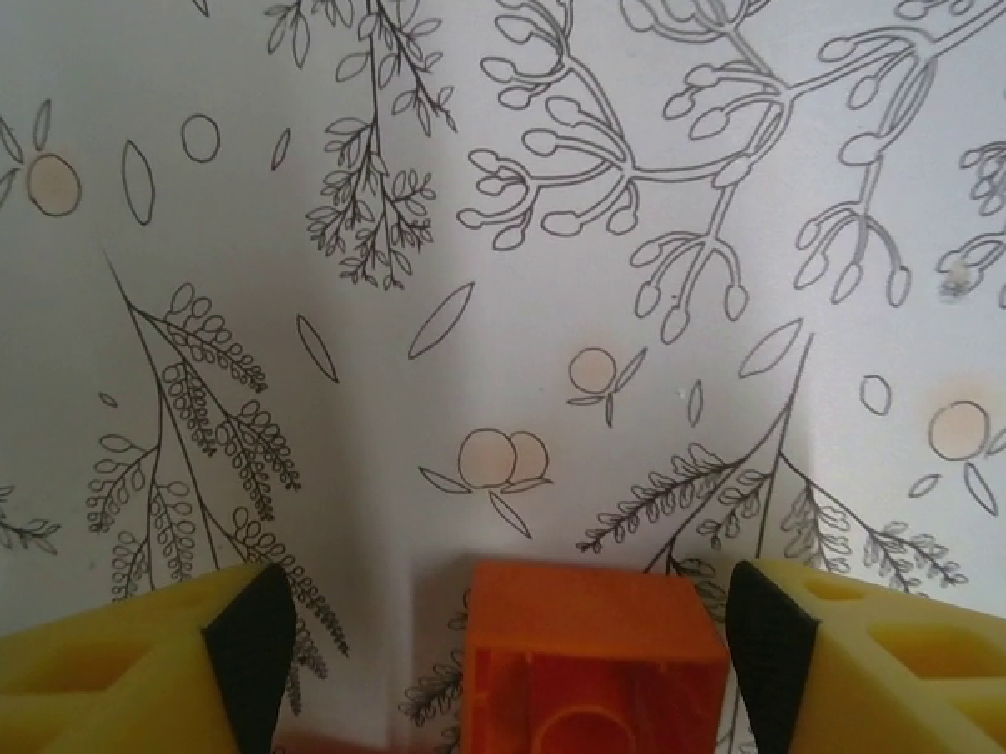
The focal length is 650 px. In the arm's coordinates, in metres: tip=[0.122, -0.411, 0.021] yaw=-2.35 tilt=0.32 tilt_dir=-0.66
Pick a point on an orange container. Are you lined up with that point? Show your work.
Orange container: pixel (588, 661)
Going straight down, the gripper lands at: (509, 592)
Gap right in the picture ≈ 0.011 m
Gap up in the picture ≈ -0.005 m
Picture right, in the arm's axes = (cos(yaw), sin(yaw)) = (cos(-2.35), sin(-2.35)) = (-0.703, -0.711)
Picture up, in the arm's axes = (-sin(yaw), cos(yaw)) = (0.711, -0.703)
Move = gap right × picture right + gap up × picture up = 0.011 × (-0.703, -0.711) + (-0.005) × (0.711, -0.703) = (-0.011, -0.004) m
Target = tip + move = (0.122, -0.411) + (-0.011, -0.004) = (0.111, -0.415) m
Length of the move = √((-0.011)² + (-0.004)²) = 0.012 m
Lined up (within 0.02 m)? 0.012 < 0.02, so yes
